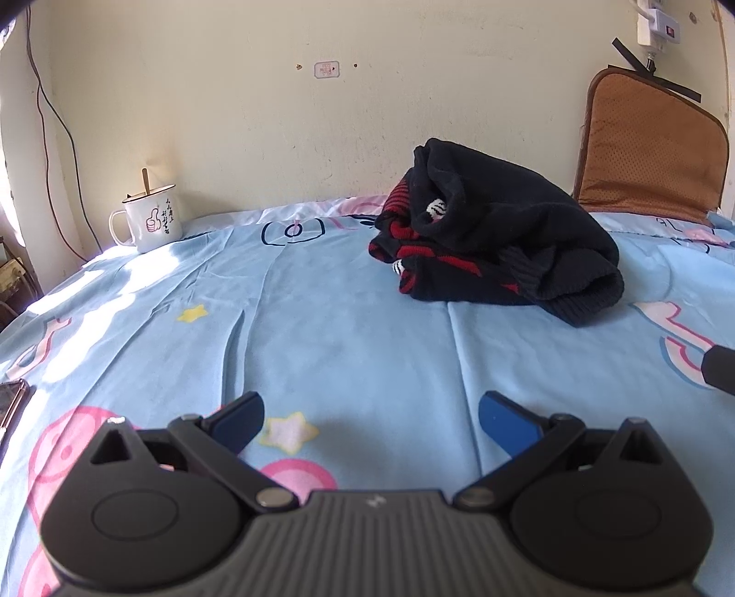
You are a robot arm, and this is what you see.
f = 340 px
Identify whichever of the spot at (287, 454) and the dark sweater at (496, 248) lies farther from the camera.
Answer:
dark sweater at (496, 248)
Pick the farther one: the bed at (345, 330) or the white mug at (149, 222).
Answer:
white mug
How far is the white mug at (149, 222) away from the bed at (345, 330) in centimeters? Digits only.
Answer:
37.5
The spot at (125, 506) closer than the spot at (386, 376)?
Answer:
Yes.
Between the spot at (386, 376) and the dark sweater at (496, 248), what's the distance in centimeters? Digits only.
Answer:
12.0
